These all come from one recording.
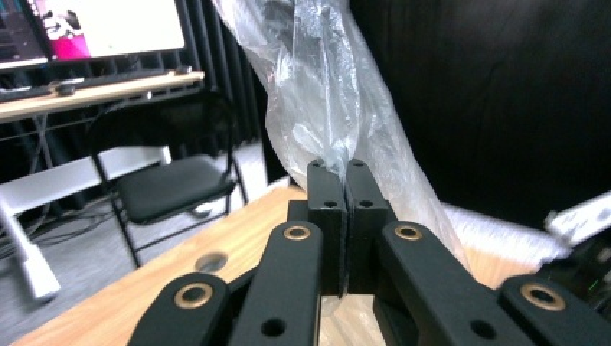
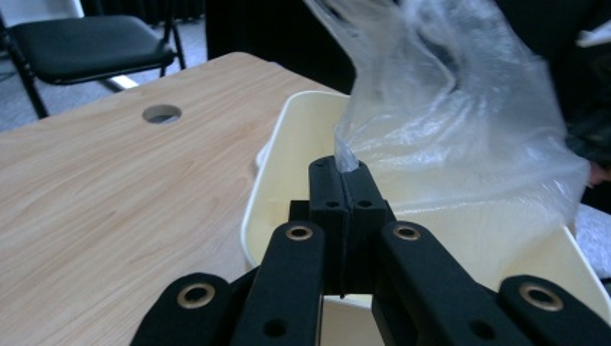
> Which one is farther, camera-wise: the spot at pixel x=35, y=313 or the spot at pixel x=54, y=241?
the spot at pixel x=54, y=241
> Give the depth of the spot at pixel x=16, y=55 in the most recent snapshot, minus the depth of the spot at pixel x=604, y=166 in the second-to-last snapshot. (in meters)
-0.127 m
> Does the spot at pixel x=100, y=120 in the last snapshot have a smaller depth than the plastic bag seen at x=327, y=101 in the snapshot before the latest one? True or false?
false
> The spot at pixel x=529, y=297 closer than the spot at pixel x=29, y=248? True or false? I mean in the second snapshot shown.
true
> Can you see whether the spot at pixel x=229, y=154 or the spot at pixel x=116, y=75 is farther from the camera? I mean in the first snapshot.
the spot at pixel x=116, y=75
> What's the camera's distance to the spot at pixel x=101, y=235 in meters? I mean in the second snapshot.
0.276 m
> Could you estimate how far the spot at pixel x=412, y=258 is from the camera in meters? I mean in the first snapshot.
0.065 m
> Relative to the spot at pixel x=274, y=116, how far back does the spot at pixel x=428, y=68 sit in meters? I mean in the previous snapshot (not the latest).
1.031 m
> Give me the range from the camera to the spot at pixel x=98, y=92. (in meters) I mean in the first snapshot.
1.317 m
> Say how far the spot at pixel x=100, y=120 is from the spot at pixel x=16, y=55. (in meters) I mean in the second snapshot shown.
0.663 m
